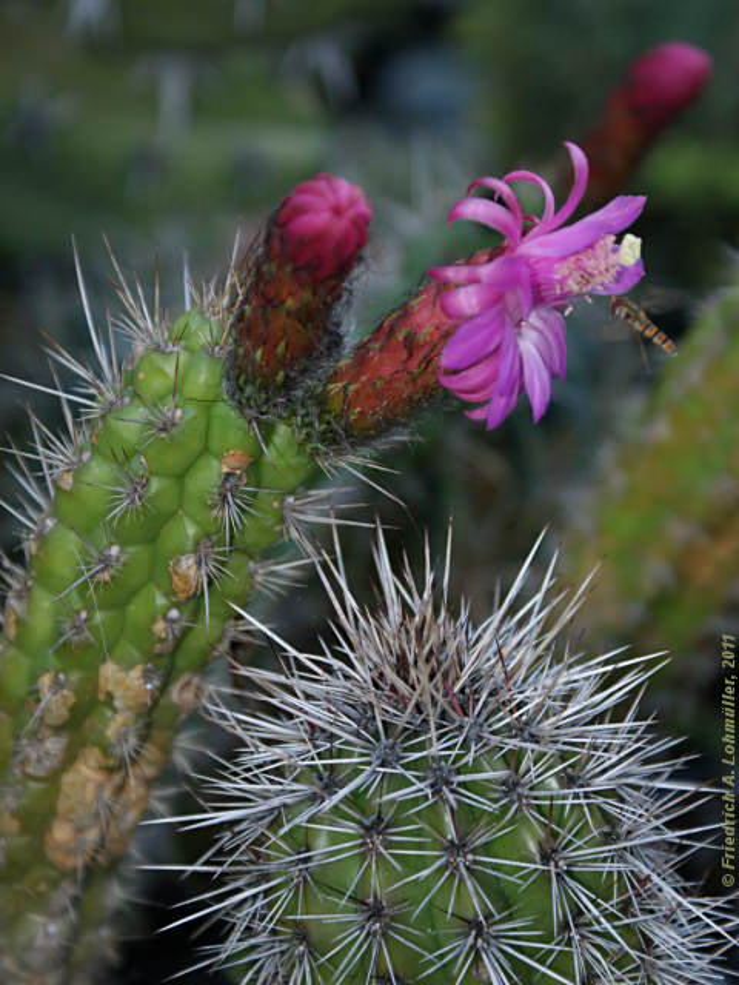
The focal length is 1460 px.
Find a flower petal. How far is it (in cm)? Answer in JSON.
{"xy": [584, 230], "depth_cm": 15.8}
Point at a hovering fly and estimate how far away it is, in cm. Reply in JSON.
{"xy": [641, 323], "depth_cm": 18.0}
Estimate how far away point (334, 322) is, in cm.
16.9
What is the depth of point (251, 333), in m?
0.17
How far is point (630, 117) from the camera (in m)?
0.25
